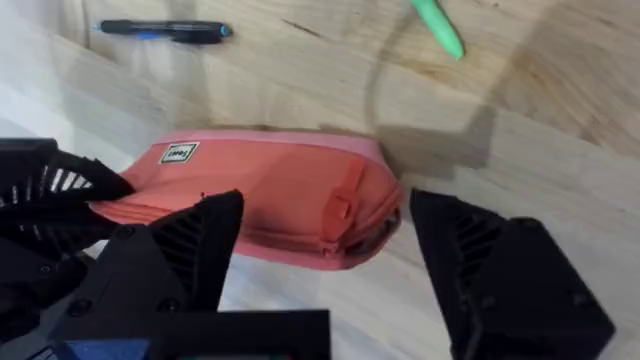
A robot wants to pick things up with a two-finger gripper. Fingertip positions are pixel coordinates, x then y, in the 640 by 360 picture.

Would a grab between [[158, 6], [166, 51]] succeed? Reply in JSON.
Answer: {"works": true}

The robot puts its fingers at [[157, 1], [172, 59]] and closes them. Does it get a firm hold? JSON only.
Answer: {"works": true}

